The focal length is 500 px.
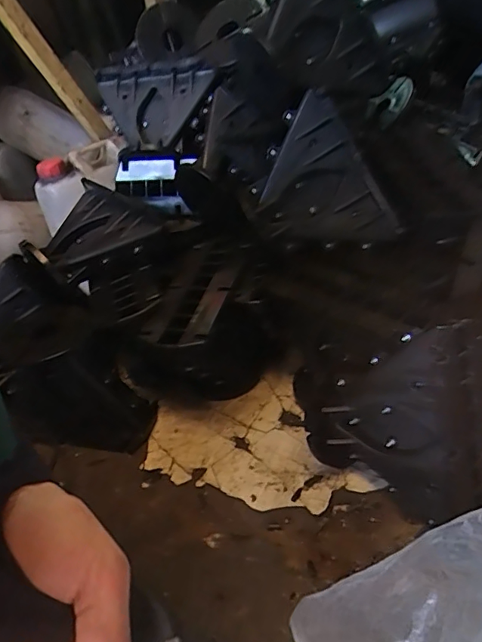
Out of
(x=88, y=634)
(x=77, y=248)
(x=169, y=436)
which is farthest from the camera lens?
(x=77, y=248)

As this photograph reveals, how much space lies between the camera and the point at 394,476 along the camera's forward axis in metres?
0.527

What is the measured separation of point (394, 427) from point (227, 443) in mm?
220

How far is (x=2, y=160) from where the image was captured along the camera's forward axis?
40.01 inches

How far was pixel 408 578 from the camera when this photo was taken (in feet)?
0.964

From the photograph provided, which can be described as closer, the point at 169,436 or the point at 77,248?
the point at 169,436

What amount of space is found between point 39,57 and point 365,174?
1.984ft

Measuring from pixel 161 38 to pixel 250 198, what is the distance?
45.7 cm

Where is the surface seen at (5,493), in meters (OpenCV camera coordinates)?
(-0.118, 0.086, 0.250)

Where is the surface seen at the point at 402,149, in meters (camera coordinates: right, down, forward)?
(0.234, -0.249, 0.726)

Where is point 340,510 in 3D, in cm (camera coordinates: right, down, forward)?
(10.9, 20.9, 55.0)

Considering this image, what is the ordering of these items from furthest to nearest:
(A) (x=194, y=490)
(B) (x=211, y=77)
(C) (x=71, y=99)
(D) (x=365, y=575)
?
(C) (x=71, y=99) > (B) (x=211, y=77) > (A) (x=194, y=490) > (D) (x=365, y=575)

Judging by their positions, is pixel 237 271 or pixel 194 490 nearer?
pixel 194 490

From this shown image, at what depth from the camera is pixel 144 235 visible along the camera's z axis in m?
0.710

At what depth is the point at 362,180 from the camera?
2.099ft

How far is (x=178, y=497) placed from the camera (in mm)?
591

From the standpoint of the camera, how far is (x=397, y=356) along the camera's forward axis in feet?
1.637

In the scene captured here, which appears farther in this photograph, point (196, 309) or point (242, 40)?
point (242, 40)

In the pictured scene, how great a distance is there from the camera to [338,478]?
57.5 centimetres

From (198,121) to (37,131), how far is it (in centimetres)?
33.0

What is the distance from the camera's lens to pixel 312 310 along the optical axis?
582 millimetres

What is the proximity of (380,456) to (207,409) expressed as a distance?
255 mm

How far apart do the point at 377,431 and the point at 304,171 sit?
34.5cm
